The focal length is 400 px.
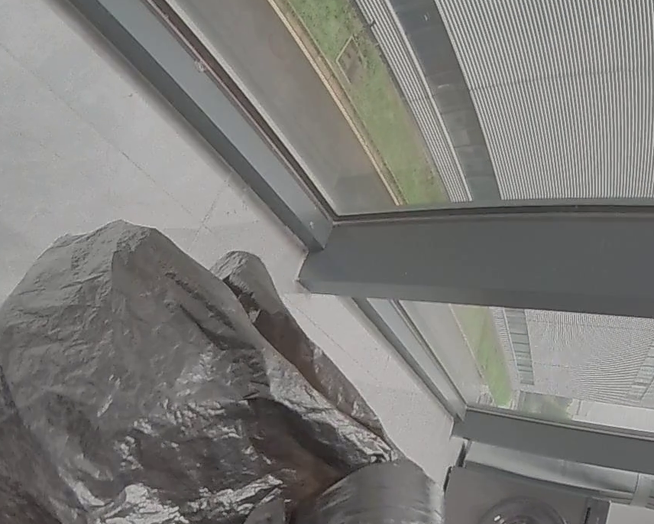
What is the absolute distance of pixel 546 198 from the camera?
0.639 m

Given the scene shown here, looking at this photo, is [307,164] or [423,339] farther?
[423,339]

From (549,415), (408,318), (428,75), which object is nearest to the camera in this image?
(428,75)

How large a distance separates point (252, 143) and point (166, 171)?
16.2 centimetres

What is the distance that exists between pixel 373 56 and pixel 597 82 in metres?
0.295

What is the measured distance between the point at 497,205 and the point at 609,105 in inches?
10.47

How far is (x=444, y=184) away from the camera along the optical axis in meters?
0.704

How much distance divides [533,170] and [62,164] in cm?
69.0

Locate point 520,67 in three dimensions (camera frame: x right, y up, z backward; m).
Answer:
(0.251, 0.252, -0.465)

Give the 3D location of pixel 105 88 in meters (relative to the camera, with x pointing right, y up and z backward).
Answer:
(-0.306, 0.254, -0.489)

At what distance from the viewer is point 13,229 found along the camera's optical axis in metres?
0.395

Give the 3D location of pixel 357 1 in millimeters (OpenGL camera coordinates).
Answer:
(43, 329, -457)

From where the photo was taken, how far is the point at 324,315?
36.50 inches

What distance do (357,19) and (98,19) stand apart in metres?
0.353

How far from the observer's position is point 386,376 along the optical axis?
1.216 metres

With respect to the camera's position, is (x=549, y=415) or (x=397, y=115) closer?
(x=397, y=115)

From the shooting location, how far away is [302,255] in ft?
2.810

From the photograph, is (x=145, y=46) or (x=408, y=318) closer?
(x=145, y=46)

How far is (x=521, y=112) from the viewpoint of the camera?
1.719ft

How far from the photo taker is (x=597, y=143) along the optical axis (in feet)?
1.680

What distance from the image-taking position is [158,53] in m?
0.511

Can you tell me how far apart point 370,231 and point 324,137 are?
0.222 metres

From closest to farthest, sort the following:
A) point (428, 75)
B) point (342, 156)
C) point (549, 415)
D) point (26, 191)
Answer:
point (26, 191)
point (428, 75)
point (342, 156)
point (549, 415)
